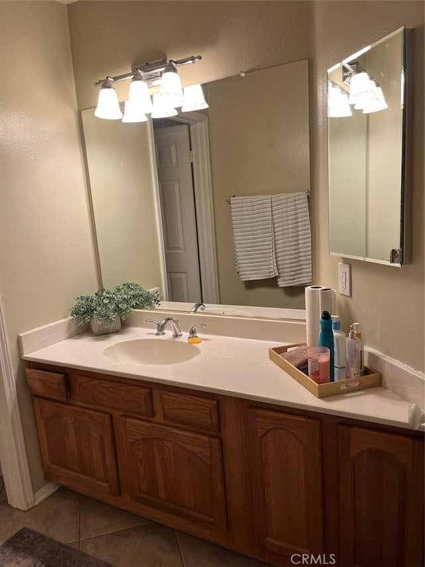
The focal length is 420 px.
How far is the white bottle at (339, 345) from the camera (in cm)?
152.1
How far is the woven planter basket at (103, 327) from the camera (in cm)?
228.3
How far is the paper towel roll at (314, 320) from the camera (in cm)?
165.4
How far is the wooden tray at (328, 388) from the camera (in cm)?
142.3
